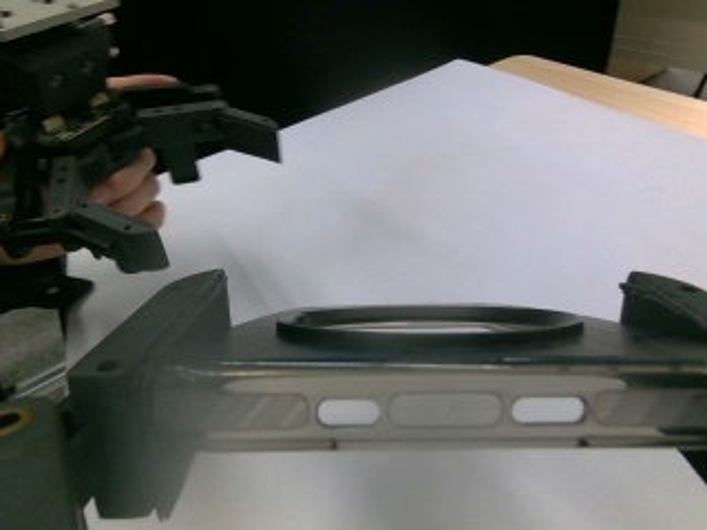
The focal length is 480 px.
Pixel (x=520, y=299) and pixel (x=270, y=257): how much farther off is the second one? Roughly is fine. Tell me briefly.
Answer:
In this image, pixel (x=270, y=257) is behind pixel (x=520, y=299) by roughly 0.09 m.
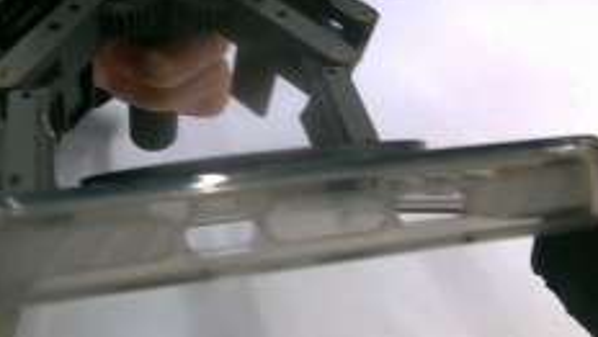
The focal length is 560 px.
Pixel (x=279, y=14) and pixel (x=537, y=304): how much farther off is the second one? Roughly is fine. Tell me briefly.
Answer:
In this image, pixel (x=537, y=304) is behind pixel (x=279, y=14) by roughly 0.08 m.
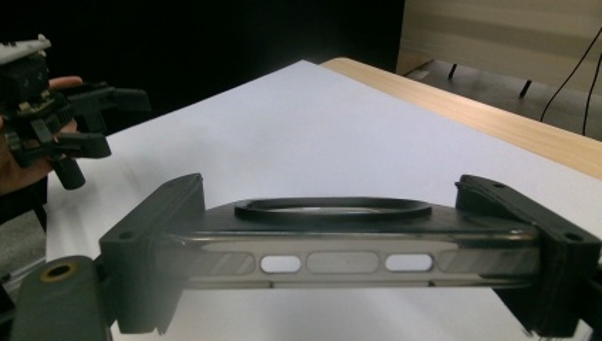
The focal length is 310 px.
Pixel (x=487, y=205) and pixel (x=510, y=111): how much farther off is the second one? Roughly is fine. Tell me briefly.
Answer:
In this image, pixel (x=510, y=111) is behind pixel (x=487, y=205) by roughly 1.51 m.
